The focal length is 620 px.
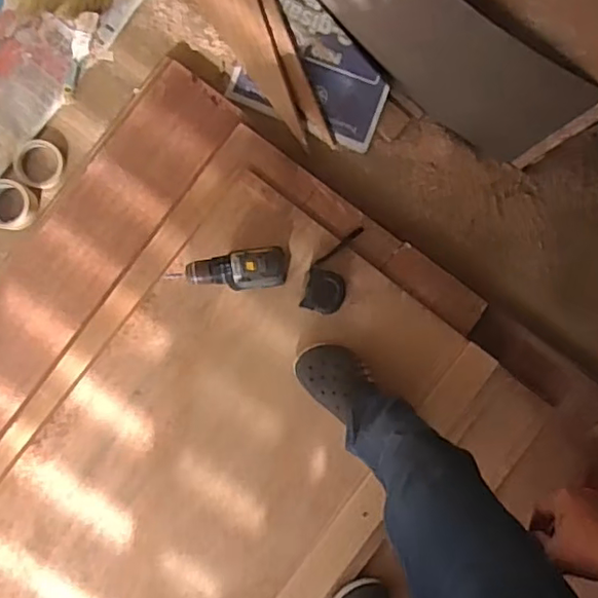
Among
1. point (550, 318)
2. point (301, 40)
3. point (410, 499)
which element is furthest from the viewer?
point (550, 318)

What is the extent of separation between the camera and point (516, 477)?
4.092 feet

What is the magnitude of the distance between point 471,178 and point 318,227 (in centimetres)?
35.0

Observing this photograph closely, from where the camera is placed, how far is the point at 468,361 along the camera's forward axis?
1252 millimetres

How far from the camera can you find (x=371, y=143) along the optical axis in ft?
4.15

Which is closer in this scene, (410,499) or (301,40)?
(410,499)

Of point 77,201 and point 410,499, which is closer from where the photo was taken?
point 410,499

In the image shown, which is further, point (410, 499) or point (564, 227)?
point (564, 227)

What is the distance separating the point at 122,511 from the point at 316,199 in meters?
0.73

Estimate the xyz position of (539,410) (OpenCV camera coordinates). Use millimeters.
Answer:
(496, 229, 1261)

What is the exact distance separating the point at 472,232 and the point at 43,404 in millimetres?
948

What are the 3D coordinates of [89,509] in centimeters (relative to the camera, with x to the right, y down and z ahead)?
(-41.3, 41.6, 125.8)

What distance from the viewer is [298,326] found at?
4.108 feet

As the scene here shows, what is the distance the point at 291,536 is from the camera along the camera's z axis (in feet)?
4.19

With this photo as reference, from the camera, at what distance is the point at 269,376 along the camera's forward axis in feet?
4.16

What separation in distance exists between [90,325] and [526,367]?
2.911 feet

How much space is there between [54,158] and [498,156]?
0.91 metres

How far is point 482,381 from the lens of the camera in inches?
49.27

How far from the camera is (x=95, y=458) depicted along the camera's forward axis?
4.117ft

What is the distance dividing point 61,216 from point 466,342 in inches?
33.76

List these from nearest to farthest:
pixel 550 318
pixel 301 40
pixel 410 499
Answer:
pixel 410 499, pixel 301 40, pixel 550 318

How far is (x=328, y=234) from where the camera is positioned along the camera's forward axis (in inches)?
48.94

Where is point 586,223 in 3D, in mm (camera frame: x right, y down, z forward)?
(624, -164, 1313)
